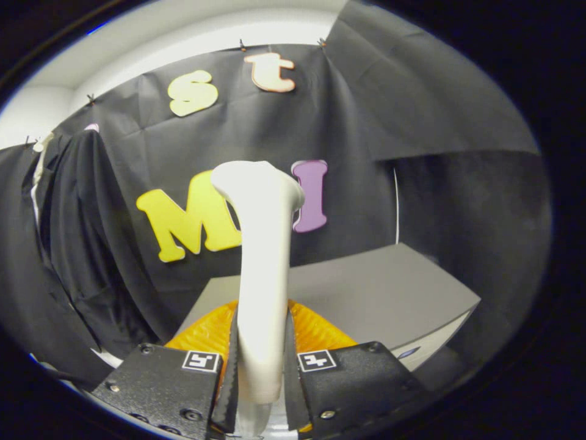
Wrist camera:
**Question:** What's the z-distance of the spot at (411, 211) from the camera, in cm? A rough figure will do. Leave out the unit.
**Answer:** 64

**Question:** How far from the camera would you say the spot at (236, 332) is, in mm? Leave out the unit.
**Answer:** 91

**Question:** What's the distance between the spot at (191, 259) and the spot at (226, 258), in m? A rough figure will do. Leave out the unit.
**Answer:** 0.13

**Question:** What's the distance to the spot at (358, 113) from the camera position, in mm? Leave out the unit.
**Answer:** 602

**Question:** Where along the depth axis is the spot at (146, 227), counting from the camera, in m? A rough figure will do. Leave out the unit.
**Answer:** 0.57

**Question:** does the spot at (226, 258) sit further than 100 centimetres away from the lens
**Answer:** No.

